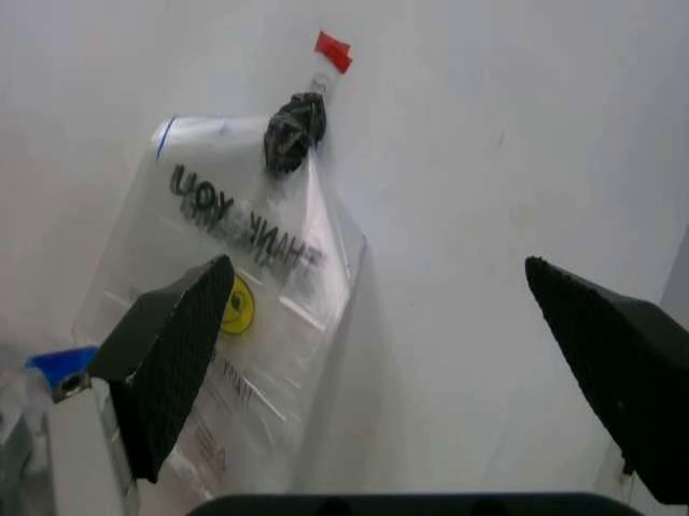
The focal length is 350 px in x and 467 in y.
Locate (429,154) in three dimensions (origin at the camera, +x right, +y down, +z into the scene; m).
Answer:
(0.123, -0.112, 0.493)

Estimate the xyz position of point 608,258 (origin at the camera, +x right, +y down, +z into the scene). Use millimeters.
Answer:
(352, -2, 456)

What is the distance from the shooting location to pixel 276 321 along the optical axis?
43.3 cm

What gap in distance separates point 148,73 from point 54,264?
27.8 cm

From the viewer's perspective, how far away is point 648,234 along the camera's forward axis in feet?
1.484

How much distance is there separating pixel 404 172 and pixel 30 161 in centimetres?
61.5

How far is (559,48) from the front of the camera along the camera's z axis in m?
0.479

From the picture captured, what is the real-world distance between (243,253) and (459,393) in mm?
325

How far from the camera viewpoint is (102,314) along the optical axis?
48.1 cm

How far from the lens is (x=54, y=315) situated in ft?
1.814

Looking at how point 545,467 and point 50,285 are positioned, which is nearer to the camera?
point 545,467

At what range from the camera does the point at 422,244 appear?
0.487 meters

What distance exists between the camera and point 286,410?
397 mm

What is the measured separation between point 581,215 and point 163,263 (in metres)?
0.574

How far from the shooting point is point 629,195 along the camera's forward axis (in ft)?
1.501

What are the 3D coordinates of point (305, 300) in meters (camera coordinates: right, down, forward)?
(-0.044, 0.036, 0.424)

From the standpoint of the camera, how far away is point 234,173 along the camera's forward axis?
496 millimetres

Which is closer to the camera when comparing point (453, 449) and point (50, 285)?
point (453, 449)

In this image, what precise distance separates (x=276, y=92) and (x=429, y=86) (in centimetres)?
22.6

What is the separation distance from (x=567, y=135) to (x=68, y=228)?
76.2 cm
